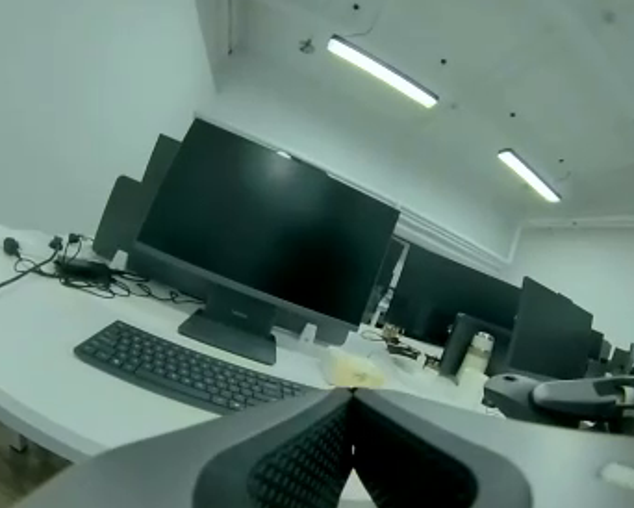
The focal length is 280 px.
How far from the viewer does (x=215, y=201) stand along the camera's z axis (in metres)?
0.585

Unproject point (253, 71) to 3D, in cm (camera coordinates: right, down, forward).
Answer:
(-88.4, -238.6, 328.2)

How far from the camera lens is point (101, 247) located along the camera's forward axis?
0.695m

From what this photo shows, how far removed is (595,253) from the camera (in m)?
2.877

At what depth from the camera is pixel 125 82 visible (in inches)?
59.96

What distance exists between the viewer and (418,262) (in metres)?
1.158

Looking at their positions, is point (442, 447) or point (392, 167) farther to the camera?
point (392, 167)

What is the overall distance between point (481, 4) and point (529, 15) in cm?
43.8

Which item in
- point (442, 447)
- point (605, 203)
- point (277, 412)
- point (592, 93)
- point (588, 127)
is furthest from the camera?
point (605, 203)

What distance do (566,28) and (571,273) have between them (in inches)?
127.73

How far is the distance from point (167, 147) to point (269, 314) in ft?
2.100

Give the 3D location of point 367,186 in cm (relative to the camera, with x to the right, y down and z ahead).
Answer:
(65.5, -88.6, 353.4)

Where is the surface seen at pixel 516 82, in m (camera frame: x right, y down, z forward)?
(2.066, -1.838, 2.236)

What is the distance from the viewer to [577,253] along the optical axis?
3.127 meters

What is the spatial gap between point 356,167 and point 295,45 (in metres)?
1.733

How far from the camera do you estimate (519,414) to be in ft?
0.663

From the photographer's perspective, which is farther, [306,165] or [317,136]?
[317,136]

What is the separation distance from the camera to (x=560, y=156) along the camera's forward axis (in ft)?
9.191

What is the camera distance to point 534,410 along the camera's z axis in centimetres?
18.7

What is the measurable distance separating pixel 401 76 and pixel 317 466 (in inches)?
112.30

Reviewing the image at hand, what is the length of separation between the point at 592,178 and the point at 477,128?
1.896 metres

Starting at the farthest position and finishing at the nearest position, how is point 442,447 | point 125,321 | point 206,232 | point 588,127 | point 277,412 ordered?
1. point 588,127
2. point 206,232
3. point 125,321
4. point 277,412
5. point 442,447

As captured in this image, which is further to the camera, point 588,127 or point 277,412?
point 588,127
